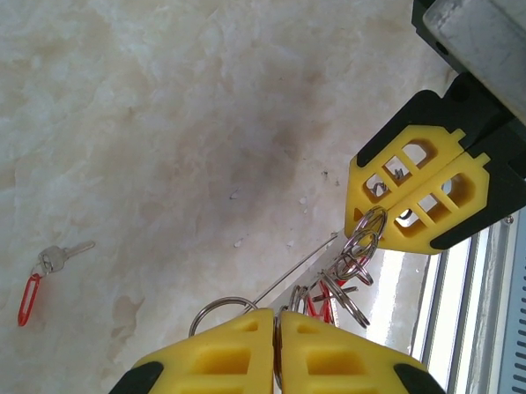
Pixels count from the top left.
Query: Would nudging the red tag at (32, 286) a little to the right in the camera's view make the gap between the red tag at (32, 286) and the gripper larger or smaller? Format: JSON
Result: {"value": "smaller"}
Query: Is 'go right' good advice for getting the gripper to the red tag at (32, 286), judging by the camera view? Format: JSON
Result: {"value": "no"}
